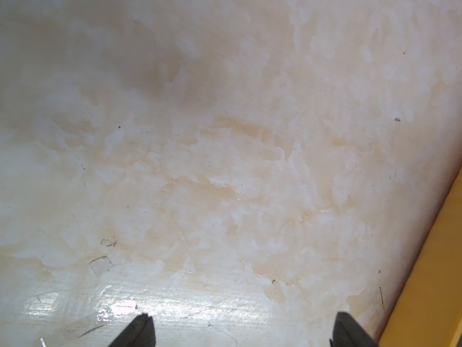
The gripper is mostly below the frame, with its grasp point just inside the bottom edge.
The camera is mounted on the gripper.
Query: Test item: indicate whether the yellow-orange plastic tub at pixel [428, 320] is located left or right of the gripper.
Result: right
Query: Suppose you drive the end effector forward by 0.3 m. Would you still come up short of the yellow-orange plastic tub? True or false?
Result: false
